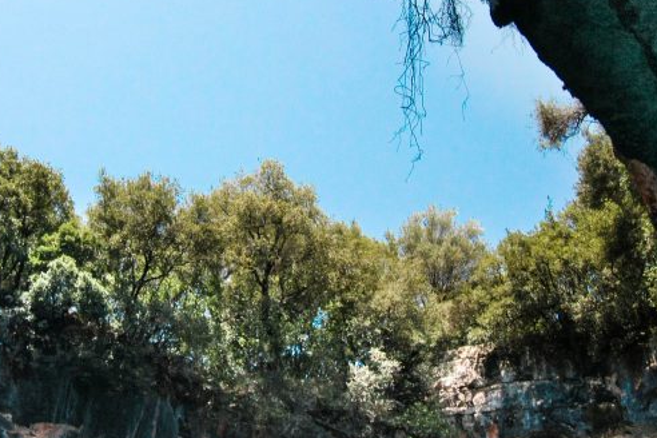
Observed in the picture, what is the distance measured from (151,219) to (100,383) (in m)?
4.53

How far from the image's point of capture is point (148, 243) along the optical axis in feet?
62.6

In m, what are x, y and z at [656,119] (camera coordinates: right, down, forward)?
(1.91, -0.59, 4.77)

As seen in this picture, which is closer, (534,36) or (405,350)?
(534,36)

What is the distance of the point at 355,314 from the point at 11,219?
359 inches

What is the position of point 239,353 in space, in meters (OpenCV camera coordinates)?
(-2.17, 3.22, 18.87)

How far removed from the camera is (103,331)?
16.8 metres

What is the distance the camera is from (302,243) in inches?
808

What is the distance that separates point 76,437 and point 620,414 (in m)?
11.2

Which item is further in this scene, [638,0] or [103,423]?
[103,423]

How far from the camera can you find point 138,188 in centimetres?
1913

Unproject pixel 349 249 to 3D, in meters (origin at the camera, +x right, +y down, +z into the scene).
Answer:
(0.52, 0.81, 21.56)

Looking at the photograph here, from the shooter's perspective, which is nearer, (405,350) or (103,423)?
(103,423)

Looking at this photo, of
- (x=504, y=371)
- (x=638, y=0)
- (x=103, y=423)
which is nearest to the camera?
(x=638, y=0)

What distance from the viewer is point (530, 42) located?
15.4ft

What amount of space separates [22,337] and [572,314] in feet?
39.0

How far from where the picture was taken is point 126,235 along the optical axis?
18.8 metres

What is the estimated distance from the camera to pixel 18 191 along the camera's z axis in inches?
712

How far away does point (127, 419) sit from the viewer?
635 inches

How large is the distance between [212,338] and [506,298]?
272 inches

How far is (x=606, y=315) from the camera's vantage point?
58.2ft

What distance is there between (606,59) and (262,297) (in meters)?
16.1

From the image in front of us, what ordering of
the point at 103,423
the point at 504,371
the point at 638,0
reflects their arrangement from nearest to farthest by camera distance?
the point at 638,0 < the point at 103,423 < the point at 504,371
